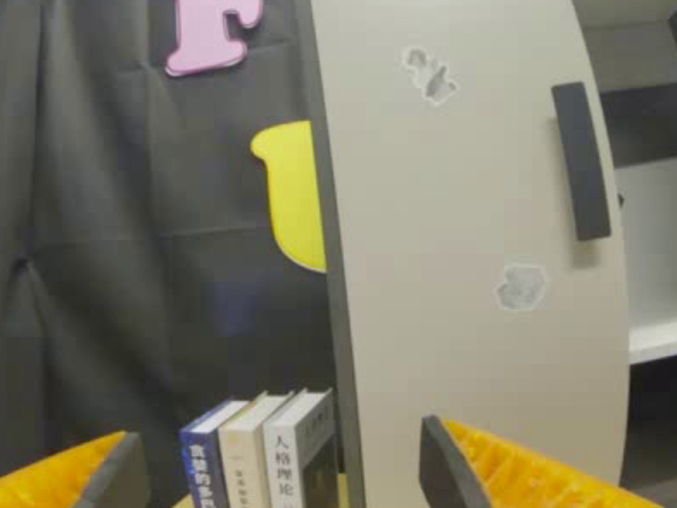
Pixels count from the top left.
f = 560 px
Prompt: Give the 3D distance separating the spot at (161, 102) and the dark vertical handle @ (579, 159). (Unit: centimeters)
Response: 90.7 centimeters.

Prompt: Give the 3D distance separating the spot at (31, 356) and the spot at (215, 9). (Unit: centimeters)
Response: 95.2 centimeters.

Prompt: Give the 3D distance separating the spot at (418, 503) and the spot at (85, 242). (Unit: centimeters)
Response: 90.0 centimeters.

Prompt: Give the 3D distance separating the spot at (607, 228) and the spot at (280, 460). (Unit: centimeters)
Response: 45.1 centimeters.

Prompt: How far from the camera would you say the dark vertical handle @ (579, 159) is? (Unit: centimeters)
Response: 43.7 centimeters.

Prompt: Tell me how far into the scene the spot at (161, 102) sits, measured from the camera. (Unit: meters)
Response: 1.077 meters.

